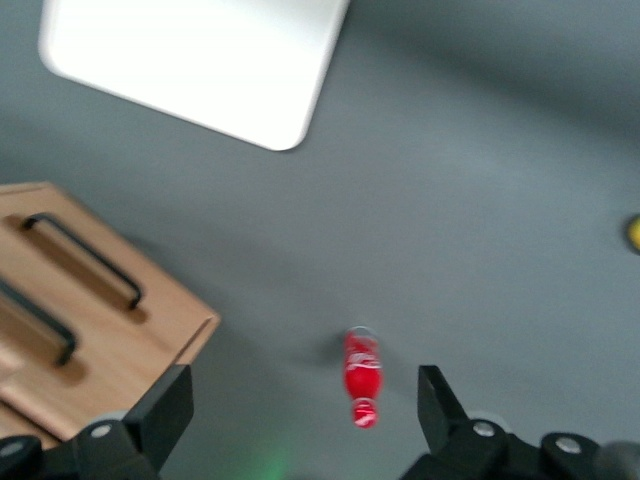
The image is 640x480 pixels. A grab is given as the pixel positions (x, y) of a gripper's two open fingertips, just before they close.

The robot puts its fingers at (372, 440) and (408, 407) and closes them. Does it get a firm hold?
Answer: No

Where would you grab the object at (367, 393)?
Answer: [[337, 396], [390, 402]]

